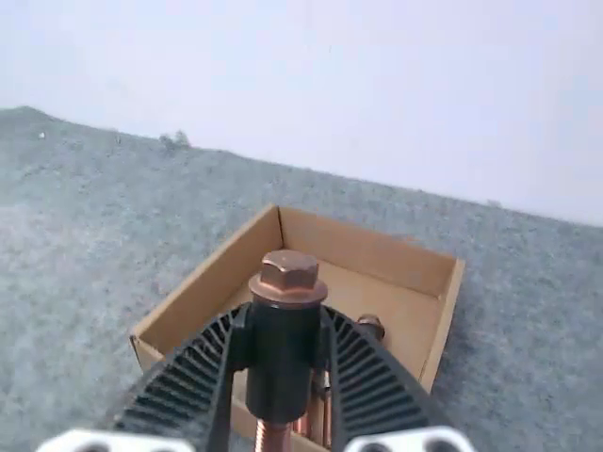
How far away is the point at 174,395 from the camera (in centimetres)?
8.2

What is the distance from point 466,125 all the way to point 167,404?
1.167 ft

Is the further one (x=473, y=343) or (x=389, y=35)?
(x=389, y=35)

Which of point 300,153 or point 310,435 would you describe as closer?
point 310,435

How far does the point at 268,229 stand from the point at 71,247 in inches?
6.62

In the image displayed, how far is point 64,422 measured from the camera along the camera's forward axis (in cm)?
22.9

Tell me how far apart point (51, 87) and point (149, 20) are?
0.650 feet

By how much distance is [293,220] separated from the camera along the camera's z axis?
32.7cm

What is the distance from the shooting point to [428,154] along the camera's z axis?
0.399m

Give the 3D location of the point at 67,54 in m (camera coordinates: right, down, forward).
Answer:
(-0.283, -0.201, 0.494)

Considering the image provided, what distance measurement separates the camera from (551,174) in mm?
368

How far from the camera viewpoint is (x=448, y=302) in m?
0.247

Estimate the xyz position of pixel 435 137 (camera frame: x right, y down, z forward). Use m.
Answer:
(0.114, -0.082, 0.387)

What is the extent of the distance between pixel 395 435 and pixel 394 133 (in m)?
0.354

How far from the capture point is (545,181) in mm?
373

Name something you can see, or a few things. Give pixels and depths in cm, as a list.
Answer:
- pale wall [377, 74]: 37.5 cm
- box [386, 282]: 31.4 cm

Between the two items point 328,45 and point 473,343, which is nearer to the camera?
point 473,343

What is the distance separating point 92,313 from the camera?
0.959ft
